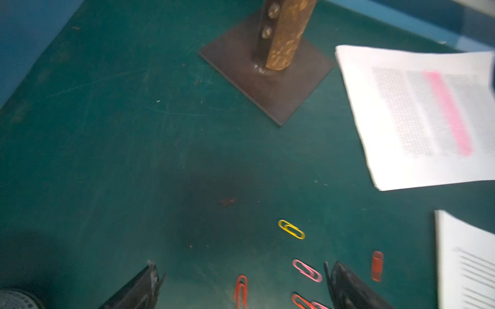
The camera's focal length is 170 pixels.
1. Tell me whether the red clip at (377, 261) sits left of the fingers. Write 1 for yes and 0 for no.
0
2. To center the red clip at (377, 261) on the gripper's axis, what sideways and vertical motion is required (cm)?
right 14 cm and down 8 cm
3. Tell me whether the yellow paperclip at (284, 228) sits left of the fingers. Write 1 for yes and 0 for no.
0
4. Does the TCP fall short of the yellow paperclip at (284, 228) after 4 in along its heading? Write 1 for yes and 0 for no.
0
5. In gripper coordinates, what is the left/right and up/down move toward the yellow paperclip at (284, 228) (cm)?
right 4 cm and down 4 cm
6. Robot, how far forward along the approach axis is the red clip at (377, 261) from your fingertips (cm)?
around 6 cm
